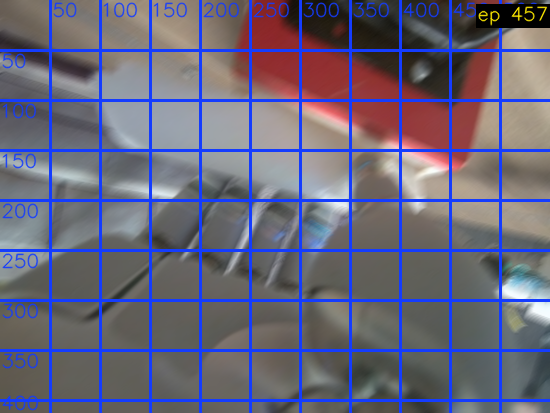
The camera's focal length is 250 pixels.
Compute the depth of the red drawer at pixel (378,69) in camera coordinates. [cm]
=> around 10.7 centimeters
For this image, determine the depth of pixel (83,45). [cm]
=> around 43.8 centimeters
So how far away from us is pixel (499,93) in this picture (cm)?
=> around 19.9 centimeters
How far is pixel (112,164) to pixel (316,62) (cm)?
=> around 61.8 centimeters
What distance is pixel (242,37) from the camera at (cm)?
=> around 9.9 centimeters
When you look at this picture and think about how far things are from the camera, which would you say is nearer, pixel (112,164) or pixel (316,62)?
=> pixel (316,62)
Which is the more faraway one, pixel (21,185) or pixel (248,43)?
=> pixel (21,185)
